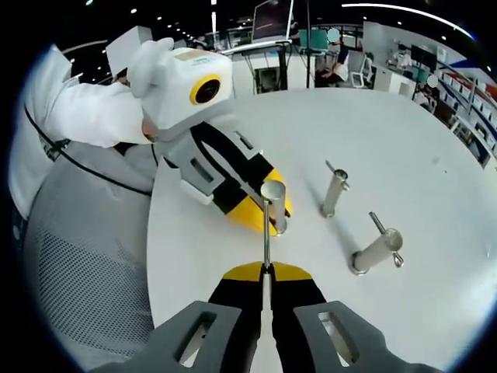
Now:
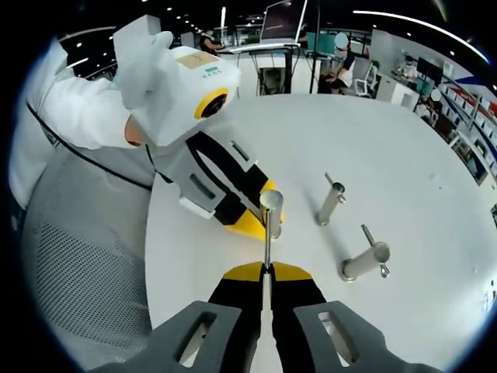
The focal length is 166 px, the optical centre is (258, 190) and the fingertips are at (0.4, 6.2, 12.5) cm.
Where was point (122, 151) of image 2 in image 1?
[125, 160]
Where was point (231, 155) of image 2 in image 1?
[234, 143]
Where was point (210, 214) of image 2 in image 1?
[209, 199]
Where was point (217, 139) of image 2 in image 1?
[220, 130]
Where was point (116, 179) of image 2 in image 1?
[118, 189]
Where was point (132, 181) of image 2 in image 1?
[133, 189]
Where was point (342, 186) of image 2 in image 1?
[345, 173]
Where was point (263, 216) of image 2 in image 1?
[264, 209]
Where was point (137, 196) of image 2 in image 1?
[139, 203]
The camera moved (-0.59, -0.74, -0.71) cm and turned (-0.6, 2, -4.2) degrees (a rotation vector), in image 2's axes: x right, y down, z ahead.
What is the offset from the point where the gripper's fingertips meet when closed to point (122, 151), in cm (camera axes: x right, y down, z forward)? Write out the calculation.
Match in image 1: (125, 160)
Lens distortion: too large to triangulate
Estimated depth ≈ 19.3 cm
Right of the camera ≈ -22.0 cm
Down from the camera ≈ -6.3 cm
From the fingertips = (right, down, depth) − fingertips = (-22.0, -6.3, 19.3) − (0.4, 6.2, 12.5) = (-22.4, -12.5, 6.8) cm
Would the fingertips close on that exact spot? no
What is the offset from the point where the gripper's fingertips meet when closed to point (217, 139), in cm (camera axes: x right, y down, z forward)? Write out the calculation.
Match in image 1: (220, 130)
Lens distortion: too large to triangulate
Estimated depth ≈ 14.3 cm
Right of the camera ≈ -3.8 cm
Down from the camera ≈ -4.7 cm
From the fingertips = (right, down, depth) − fingertips = (-3.8, -4.7, 14.3) − (0.4, 6.2, 12.5) = (-4.2, -10.9, 1.8) cm
Would the fingertips close on that exact spot? no
